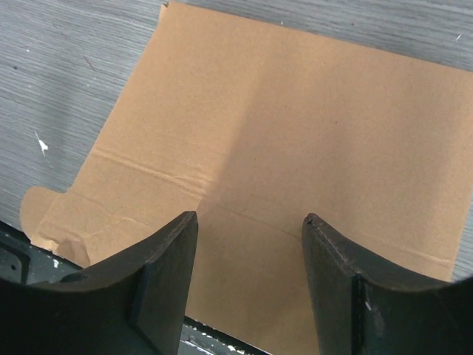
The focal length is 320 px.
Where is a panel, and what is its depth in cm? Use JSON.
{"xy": [299, 126], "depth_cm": 16.3}
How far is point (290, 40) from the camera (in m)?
0.18
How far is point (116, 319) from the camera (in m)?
0.06
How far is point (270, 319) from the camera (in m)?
0.14
